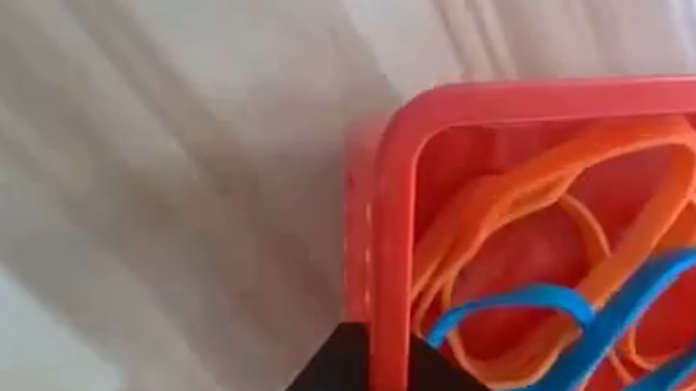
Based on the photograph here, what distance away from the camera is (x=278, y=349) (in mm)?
151

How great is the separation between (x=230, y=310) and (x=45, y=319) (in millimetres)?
40

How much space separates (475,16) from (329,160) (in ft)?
0.145

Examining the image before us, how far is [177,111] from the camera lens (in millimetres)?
125

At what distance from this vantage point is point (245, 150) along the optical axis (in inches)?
5.21

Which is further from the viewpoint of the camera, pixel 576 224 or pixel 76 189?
pixel 576 224

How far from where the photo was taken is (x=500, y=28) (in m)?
0.143

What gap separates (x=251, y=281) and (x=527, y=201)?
0.063 metres

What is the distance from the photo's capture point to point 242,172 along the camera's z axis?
0.438ft

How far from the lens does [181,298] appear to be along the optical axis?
13.8cm

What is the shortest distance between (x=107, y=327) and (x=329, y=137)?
64mm

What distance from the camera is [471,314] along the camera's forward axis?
14.6 centimetres

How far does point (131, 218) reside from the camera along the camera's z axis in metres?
0.129

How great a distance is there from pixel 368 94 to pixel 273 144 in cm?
2.3

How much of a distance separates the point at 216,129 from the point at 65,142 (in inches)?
1.15

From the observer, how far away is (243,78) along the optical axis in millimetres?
127

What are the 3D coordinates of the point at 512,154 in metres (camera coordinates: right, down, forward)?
(0.035, -0.009, 0.138)

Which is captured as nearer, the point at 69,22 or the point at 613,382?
the point at 69,22

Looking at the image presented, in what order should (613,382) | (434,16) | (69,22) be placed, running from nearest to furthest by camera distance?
1. (69,22)
2. (434,16)
3. (613,382)

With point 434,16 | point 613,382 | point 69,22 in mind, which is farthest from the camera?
point 613,382

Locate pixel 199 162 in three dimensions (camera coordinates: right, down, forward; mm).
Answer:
(-31, -7, 130)

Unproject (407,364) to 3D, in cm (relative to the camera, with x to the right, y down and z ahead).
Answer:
(0.8, 2.3, 8.3)

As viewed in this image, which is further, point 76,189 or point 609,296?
point 609,296
